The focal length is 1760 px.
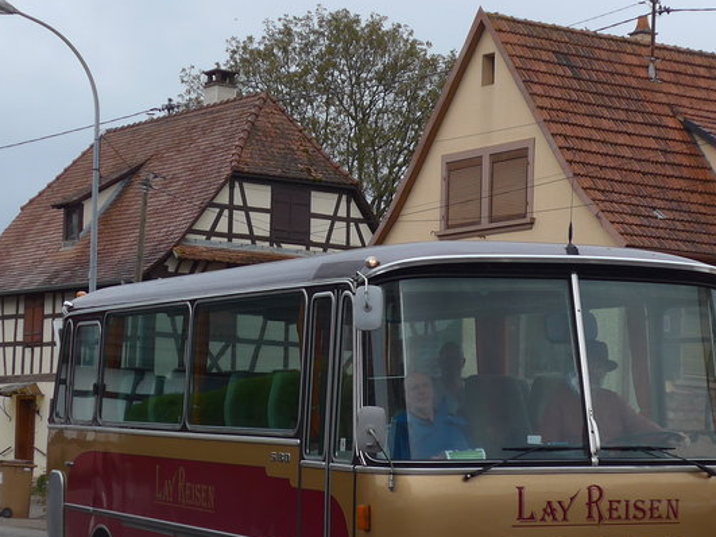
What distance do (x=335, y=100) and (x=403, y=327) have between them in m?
48.9

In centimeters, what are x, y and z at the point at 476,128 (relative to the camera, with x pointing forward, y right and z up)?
(3531, 237, 277)

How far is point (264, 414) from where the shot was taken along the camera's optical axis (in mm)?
11053

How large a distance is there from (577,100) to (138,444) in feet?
71.8

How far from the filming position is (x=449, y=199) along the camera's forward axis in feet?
118

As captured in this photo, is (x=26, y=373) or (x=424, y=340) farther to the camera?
(x=26, y=373)

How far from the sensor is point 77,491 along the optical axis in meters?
14.8

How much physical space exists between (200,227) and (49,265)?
240 inches

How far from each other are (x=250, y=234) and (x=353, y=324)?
1498 inches

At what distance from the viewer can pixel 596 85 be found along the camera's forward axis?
34.8 meters

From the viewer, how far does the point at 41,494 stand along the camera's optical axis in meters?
42.6

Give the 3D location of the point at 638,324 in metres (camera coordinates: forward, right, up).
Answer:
(10.08, 1.61, -0.32)

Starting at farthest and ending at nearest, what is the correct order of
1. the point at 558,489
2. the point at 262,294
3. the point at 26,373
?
the point at 26,373 > the point at 262,294 > the point at 558,489

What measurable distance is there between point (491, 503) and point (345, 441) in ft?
3.20

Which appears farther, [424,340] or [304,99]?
[304,99]

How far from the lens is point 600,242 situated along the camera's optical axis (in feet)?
104

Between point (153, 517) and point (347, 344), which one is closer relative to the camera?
point (347, 344)

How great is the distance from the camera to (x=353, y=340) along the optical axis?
32.5 feet

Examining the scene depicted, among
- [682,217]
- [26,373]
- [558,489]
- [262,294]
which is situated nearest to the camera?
[558,489]

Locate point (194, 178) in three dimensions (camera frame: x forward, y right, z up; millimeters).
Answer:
(48087, -4409, 2413)

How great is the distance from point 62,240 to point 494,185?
19797 mm

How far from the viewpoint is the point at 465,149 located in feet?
116

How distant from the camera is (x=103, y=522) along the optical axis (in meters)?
14.2
